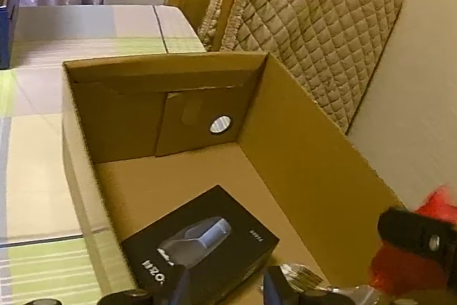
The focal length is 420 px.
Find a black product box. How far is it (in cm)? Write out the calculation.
Pixel: (213, 236)
Endpoints: (167, 214), (232, 289)
Size in the image = √((232 − 167)² + (289 − 214)²) = 99 px
Actual size ≈ 8.2 cm
Depth = focal length × actual size / size in the image = 420 × 8.2 / 99 = 34.8 cm
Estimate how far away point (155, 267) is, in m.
0.312
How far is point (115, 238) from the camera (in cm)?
22.0
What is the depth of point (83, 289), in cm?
33.2
